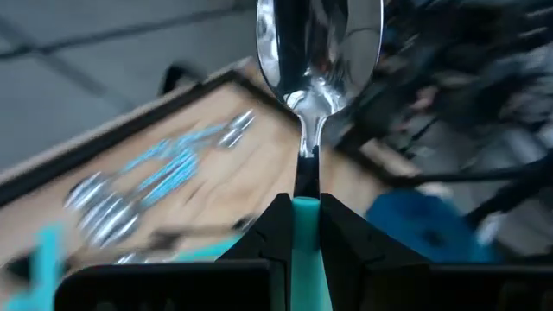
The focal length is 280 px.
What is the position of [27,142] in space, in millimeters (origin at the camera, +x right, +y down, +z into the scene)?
(-1146, -70, 1258)

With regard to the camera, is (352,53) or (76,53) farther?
(76,53)

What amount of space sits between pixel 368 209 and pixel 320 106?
1.774ft

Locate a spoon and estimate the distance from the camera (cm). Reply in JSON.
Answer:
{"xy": [319, 52], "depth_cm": 9.2}

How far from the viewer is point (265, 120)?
0.69 meters

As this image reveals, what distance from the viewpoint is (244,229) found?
43.5 centimetres

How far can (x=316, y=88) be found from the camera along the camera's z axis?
0.09 metres

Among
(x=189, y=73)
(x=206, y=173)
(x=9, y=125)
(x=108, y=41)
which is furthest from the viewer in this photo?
(x=108, y=41)

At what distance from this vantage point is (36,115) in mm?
1374

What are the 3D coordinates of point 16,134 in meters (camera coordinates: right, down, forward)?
(-1.198, -0.110, 1.264)

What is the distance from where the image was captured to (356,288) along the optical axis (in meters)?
0.07

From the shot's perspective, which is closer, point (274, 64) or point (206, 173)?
point (274, 64)

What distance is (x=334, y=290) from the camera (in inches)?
3.29

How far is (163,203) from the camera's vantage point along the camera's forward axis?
411 mm

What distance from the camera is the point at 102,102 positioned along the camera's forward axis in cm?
162.7

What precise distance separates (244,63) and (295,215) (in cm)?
81.6

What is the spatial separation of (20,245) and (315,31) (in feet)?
1.26

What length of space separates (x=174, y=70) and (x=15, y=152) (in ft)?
3.61
